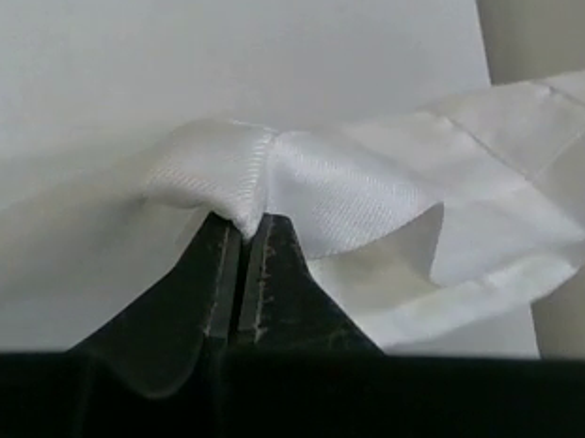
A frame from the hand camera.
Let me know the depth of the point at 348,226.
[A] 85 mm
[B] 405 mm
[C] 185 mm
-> C
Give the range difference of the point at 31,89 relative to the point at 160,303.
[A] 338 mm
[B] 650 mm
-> A
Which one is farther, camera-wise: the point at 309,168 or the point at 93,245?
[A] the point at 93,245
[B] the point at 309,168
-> A
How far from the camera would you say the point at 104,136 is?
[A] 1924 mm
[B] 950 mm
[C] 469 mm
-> C
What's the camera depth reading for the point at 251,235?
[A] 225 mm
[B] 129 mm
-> B
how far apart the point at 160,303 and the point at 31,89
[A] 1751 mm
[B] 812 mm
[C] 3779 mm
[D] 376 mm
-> D
